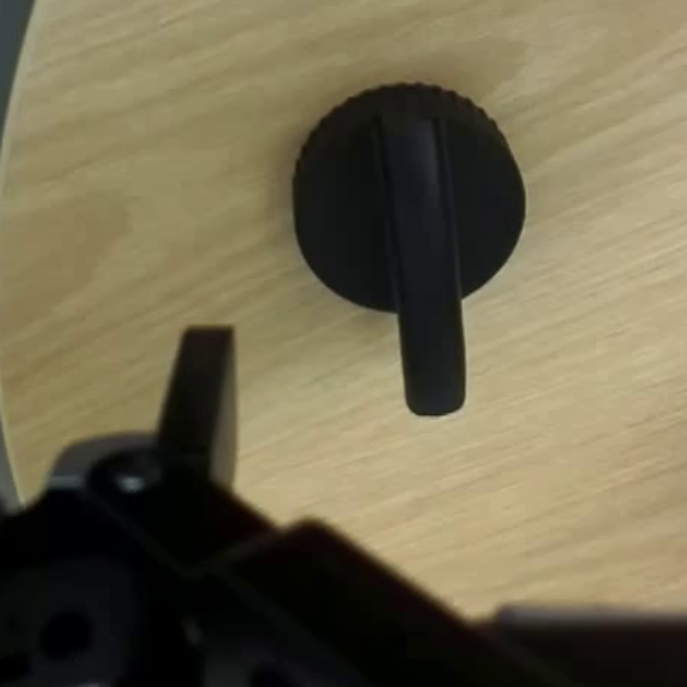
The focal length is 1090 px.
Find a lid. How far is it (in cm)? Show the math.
Pixel: (340, 205)
Opposite edges: (341, 298), (518, 171)
Apparent size = sqrt((518 - 341)^2 + (298 - 171)^2) = 218 px
Physical size ≈ 6.5 cm
Depth = focal length * physical size / apparent size = 1090 * 6.5 / 218 = 32.5 cm
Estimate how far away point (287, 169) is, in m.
0.329
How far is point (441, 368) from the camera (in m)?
0.298
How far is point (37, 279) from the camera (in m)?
0.342
